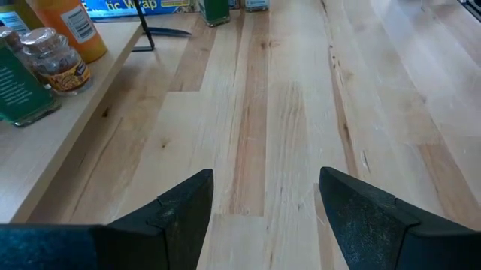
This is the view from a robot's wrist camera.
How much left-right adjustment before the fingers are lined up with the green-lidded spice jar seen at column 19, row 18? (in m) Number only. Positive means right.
-0.221
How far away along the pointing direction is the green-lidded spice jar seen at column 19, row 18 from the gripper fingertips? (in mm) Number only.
155
